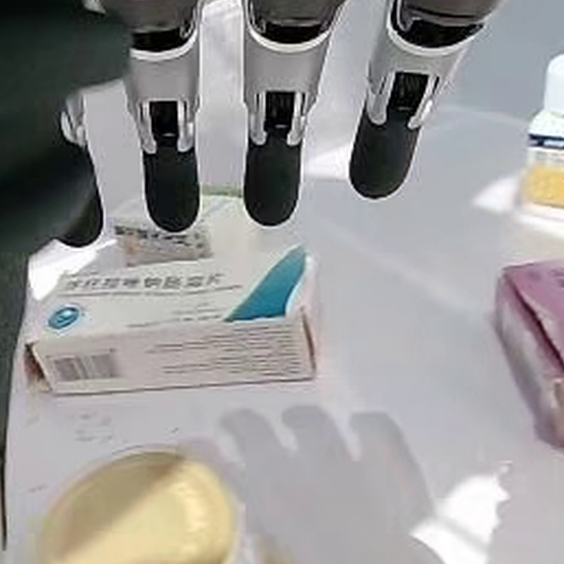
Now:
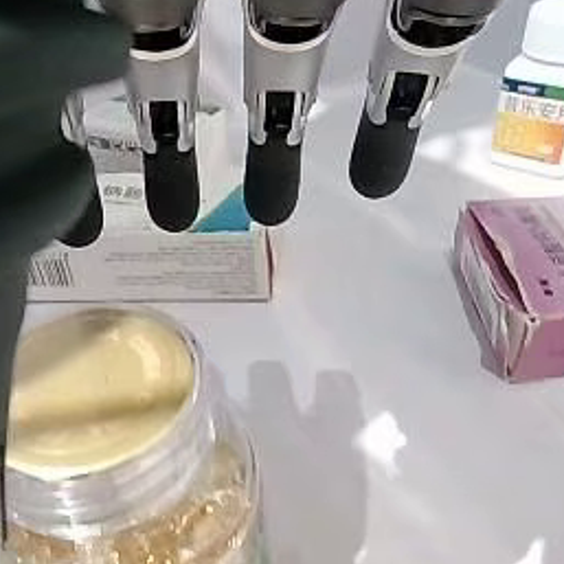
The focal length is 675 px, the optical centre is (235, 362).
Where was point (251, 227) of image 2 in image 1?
[287, 308]
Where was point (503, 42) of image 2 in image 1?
[527, 91]
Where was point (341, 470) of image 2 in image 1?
[399, 560]
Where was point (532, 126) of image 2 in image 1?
out of view
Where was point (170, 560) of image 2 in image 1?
out of view
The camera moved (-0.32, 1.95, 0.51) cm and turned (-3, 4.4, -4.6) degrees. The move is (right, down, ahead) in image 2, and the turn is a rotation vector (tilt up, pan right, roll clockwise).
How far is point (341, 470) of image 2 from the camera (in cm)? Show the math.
In image 1: (399, 560)
Lens distortion: small
With the camera's turn undone = (399, 560) rotated by (3, -4.4, 4.6) degrees = (329, 530)
Shift in y = 530 - 470 = 60 px
Pixels from centre = 530 - 362 = 168 px
Depth = (focal length × move down - pixels from centre × move ahead) / shift = (675 × 1.95 - 168 × 0.51) / 60 = (1316.25 - 85.68) / 60 = 1230.57 / 60 = 20.5 cm
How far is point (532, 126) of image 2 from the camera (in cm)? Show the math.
In image 1: out of view, so can't triangulate
Depth by eye ≈ 31.9 cm
